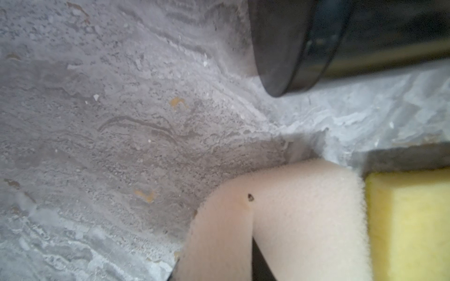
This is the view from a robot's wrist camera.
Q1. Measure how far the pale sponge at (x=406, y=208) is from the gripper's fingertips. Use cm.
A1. 9.5

